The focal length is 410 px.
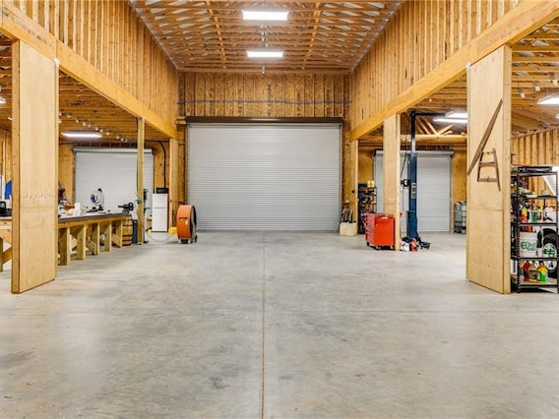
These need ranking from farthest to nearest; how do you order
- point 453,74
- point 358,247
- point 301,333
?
point 358,247 → point 453,74 → point 301,333

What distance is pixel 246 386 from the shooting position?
9.20 ft

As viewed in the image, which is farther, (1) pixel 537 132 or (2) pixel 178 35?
(1) pixel 537 132

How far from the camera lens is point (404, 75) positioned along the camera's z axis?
10.5 metres

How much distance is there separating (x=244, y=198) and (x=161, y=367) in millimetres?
14008

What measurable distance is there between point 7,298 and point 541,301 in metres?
6.96

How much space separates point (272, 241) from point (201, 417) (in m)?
10.7

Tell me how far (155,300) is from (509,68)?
5.86 meters

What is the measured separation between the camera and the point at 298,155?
17108 millimetres

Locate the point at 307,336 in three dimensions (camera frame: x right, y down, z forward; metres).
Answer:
(0.26, 1.19, 3.87)

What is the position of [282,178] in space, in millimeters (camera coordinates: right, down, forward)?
(136, -1281, 17058)

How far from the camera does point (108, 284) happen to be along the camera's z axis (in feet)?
20.4

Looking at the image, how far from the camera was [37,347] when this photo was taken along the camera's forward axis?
136 inches

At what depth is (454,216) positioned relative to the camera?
18434mm

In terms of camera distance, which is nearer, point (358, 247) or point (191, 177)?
point (358, 247)

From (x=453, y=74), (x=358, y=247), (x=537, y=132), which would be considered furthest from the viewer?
(x=537, y=132)

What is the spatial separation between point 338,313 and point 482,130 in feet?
12.9

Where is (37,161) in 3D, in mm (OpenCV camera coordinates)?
(-3625, -716, 6085)

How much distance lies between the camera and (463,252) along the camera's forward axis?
11.0 meters

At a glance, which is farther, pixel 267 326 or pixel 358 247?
pixel 358 247

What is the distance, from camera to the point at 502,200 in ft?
19.6

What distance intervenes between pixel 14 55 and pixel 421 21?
818 centimetres

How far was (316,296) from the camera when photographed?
5575 millimetres
